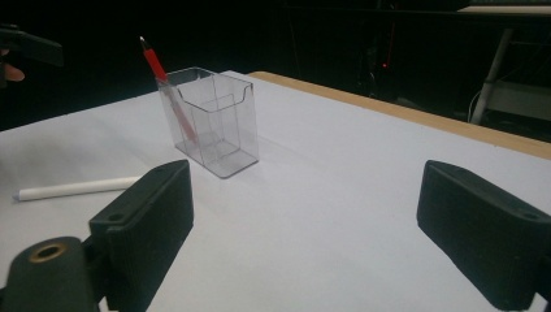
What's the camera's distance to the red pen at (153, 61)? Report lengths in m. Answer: 0.348 metres
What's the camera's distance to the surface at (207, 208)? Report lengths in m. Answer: 0.294 metres
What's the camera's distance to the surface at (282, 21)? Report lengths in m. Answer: 1.550 metres
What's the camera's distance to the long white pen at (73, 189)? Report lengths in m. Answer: 0.317 metres
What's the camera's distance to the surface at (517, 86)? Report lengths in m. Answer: 1.399 metres
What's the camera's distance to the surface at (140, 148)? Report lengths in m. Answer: 0.412 metres
